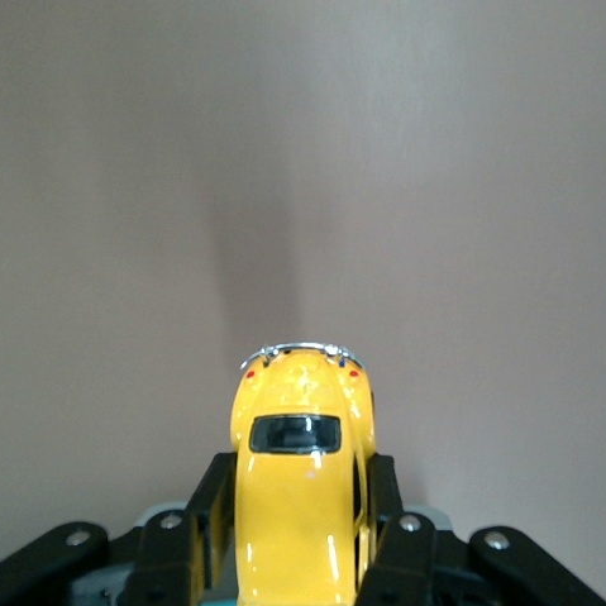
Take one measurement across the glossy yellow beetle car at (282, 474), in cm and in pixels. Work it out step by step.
Real size ~ 3.8 cm
Edges: (236, 475), (365, 473)
Size in pixels = sqrt((365 - 236)**2 + (475 - 473)**2) = 129 px
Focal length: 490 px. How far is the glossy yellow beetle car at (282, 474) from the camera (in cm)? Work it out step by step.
Depth = focal length * real size / size in pixels = 490 * 3.8 / 129 = 14.4 cm
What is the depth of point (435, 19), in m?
0.31
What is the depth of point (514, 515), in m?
0.32
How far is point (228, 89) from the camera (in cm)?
31.6
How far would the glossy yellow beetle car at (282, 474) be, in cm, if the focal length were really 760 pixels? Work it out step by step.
Depth = focal length * real size / size in pixels = 760 * 3.8 / 129 = 22.4 cm
